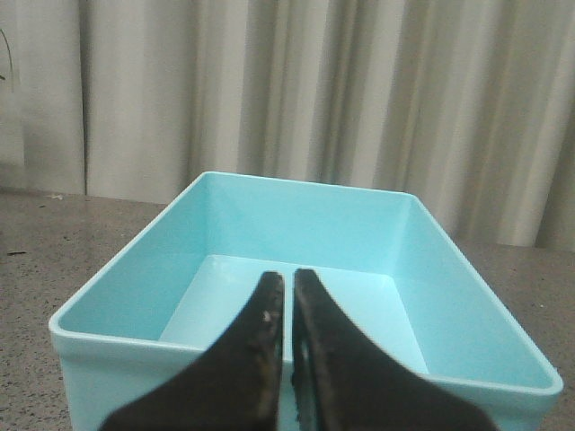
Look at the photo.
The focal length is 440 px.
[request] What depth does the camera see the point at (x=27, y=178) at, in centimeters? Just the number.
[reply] 69.1
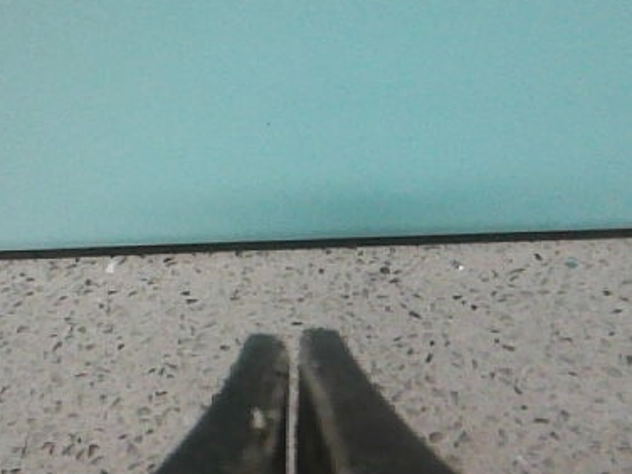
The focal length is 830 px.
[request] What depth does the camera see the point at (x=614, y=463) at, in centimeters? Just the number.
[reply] 16.8
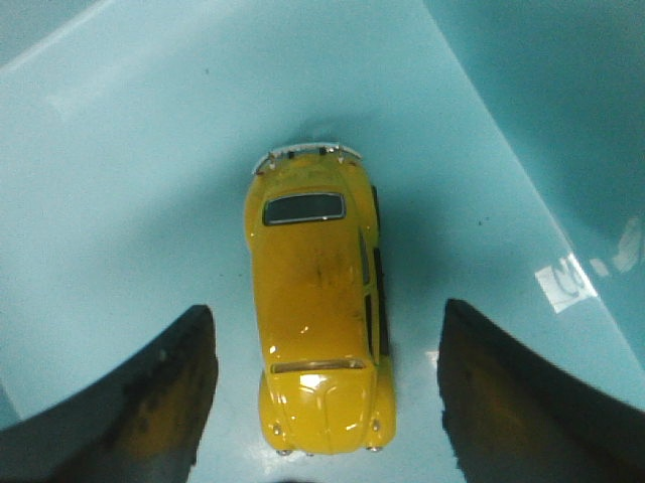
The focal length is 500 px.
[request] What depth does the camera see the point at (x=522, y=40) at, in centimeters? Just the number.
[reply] 14.7
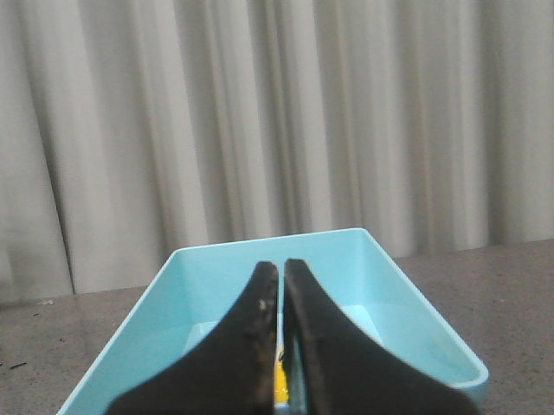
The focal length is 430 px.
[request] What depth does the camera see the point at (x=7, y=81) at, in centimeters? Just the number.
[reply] 65.5
